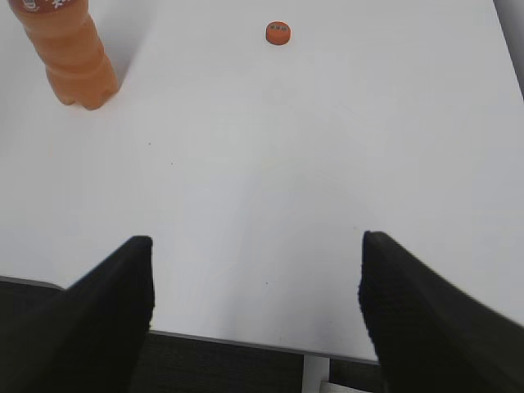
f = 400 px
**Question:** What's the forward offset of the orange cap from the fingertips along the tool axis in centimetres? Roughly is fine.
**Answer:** The orange cap: 41cm.

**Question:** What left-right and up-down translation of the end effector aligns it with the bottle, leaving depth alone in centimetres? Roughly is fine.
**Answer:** 16cm to the left and 5cm up should do it.

